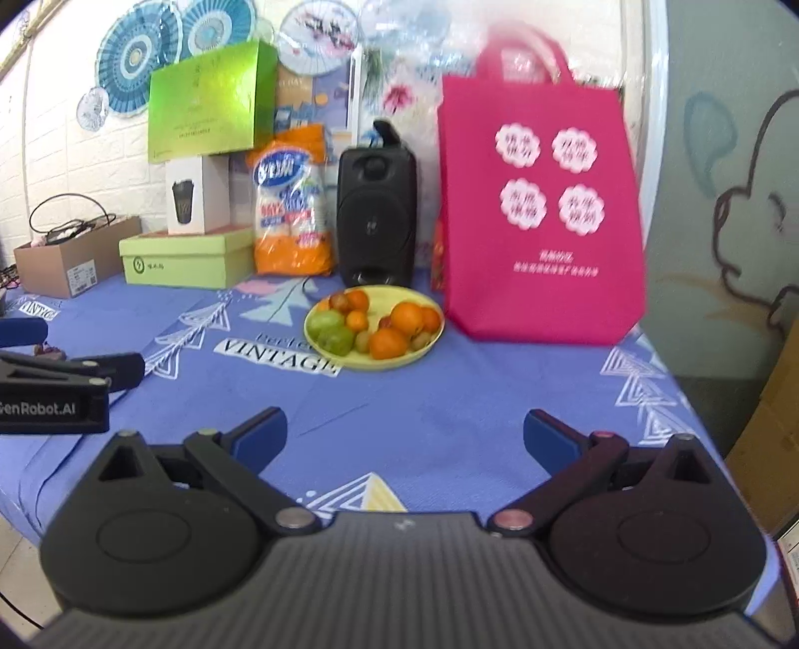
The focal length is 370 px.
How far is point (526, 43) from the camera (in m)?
0.50
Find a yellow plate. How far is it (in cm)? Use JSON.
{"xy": [384, 298], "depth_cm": 56.3}
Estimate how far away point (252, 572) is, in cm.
4.2
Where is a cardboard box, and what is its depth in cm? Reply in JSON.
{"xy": [212, 102], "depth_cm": 52.5}
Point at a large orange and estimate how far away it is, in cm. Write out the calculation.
Location: (387, 343)
Edges: (369, 345), (407, 341)
Size in pixels = sqrt((407 - 369)**2 + (345 - 341)**2) = 38 px
True size ~ 4.5 cm
Depth = focal length * true size / size in pixels = 370 * 4.5 / 38 = 43.8 cm
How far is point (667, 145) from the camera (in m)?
0.52
